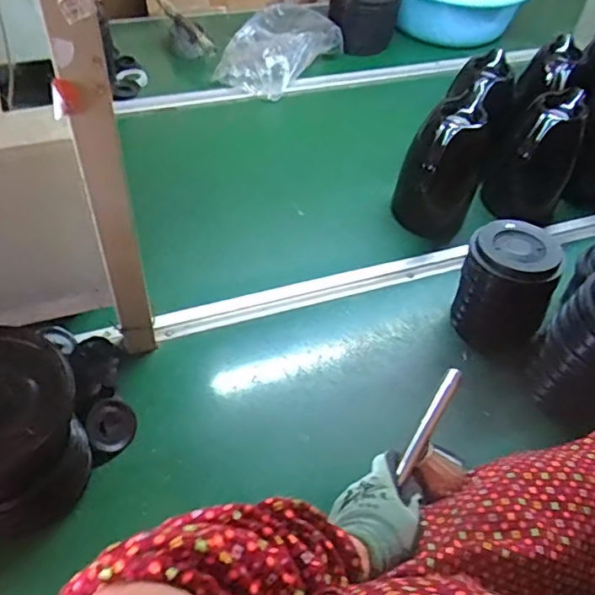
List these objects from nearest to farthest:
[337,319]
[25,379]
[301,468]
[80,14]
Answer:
[80,14] < [25,379] < [301,468] < [337,319]

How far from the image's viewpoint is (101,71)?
493mm

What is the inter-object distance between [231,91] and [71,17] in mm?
801

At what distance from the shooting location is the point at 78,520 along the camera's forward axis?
0.639 m

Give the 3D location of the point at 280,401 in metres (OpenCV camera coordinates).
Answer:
(-0.023, 0.137, 0.779)

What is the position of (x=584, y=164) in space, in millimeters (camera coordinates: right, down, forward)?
(496, -230, 1025)

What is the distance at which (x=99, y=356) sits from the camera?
0.774 metres

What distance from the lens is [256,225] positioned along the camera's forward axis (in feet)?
3.649

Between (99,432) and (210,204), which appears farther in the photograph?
(210,204)

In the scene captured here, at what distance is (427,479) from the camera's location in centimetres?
61.2

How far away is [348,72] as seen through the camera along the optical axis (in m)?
1.369

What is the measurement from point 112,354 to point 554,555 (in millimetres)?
561

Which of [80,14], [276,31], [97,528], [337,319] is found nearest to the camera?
[80,14]

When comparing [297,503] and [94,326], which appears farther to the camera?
[94,326]

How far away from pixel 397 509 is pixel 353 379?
28.3 cm

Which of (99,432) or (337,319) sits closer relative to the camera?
(99,432)

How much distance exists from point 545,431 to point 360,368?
258 mm

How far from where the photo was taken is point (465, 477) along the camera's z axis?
620 mm

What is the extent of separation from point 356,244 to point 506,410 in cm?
45.0

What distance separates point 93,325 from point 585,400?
719mm

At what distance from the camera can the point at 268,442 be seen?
759 mm

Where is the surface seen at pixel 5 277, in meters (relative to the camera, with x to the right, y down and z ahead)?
(-0.340, -0.023, 0.691)

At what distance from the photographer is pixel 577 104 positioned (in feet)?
3.129
